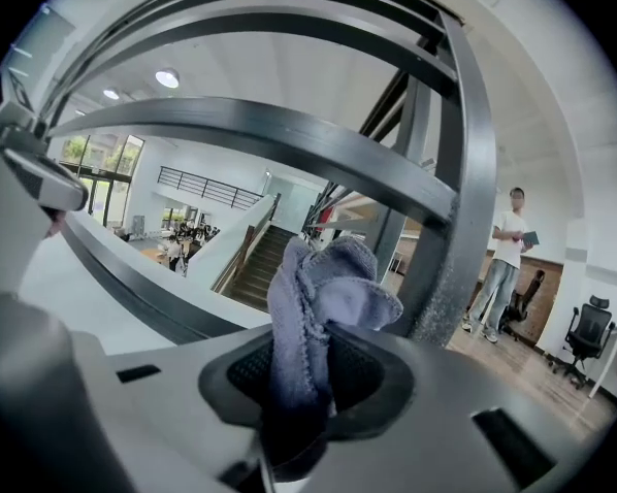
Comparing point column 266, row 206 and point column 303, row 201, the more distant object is point column 303, row 201.
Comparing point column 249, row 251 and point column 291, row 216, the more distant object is point column 291, row 216.
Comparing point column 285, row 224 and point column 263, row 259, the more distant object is point column 285, row 224.
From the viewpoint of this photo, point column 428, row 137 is 272 cm away.
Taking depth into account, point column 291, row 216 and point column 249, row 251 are 376 cm apart.
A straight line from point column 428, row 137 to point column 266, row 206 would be 506 cm long.
